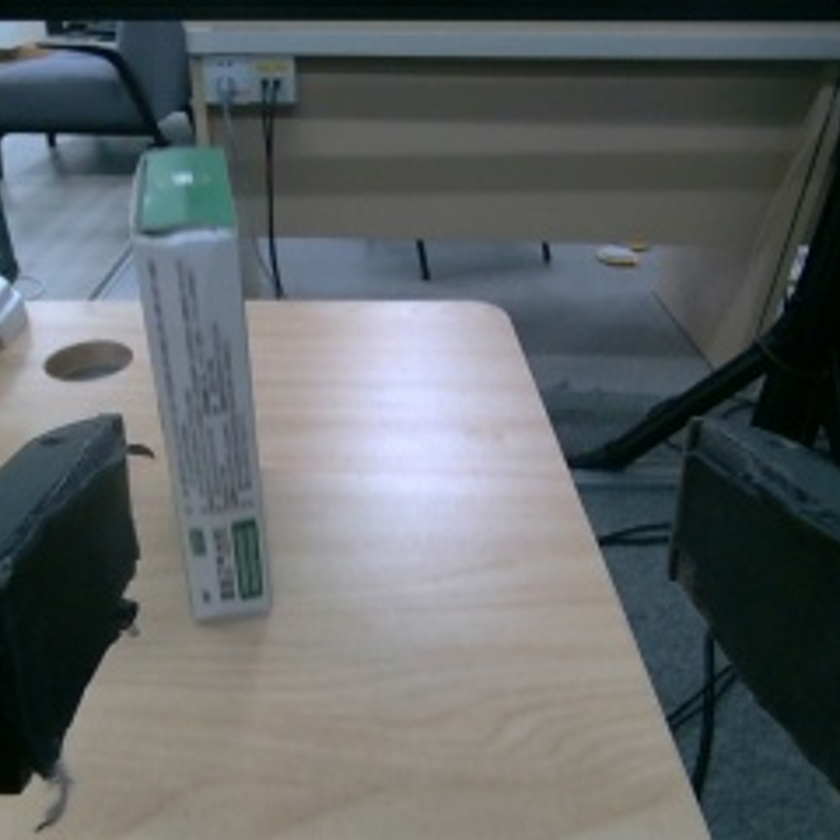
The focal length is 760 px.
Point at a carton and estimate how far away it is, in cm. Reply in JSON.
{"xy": [201, 383], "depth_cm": 21.7}
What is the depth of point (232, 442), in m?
0.23
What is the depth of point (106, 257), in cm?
232.6
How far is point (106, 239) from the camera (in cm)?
246.4
